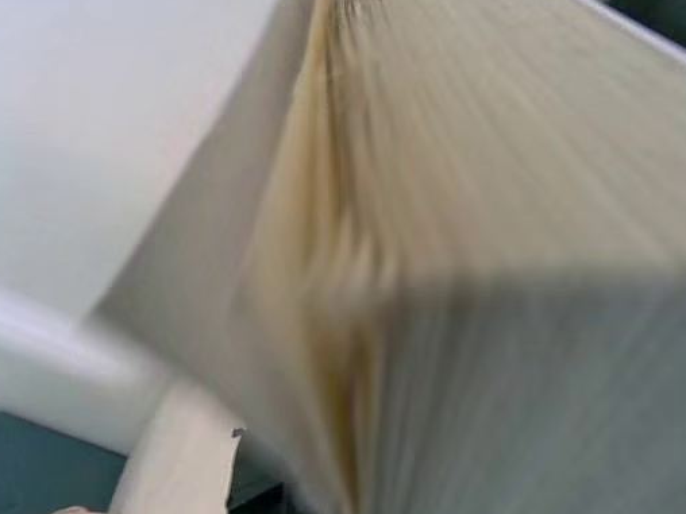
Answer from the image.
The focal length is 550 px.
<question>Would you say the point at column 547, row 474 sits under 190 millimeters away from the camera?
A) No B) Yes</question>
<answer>B) Yes</answer>
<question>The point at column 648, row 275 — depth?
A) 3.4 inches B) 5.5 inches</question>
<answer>A) 3.4 inches</answer>
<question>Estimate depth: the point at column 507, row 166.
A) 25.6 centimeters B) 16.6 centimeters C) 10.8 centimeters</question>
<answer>C) 10.8 centimeters</answer>
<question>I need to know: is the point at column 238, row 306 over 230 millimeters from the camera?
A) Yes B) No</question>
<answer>B) No</answer>
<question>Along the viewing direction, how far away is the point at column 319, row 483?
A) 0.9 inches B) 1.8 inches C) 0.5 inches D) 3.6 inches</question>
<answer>D) 3.6 inches</answer>
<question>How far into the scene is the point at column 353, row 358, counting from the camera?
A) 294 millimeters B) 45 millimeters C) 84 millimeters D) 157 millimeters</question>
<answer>C) 84 millimeters</answer>
